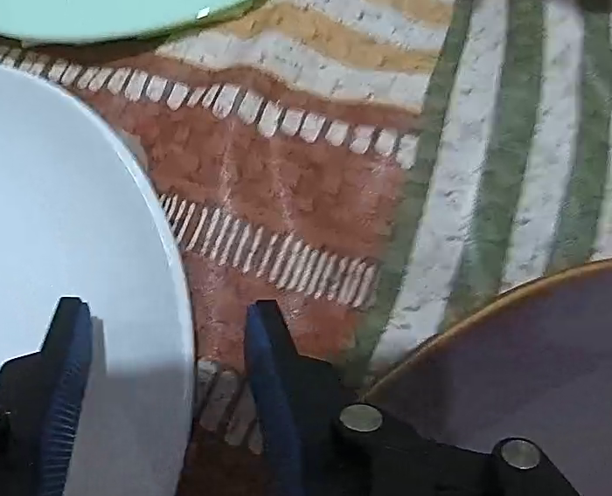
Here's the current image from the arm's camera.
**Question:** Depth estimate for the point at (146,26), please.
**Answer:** about 0.144 m

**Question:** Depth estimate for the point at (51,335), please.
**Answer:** about 0.095 m

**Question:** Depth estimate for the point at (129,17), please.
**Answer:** about 0.147 m

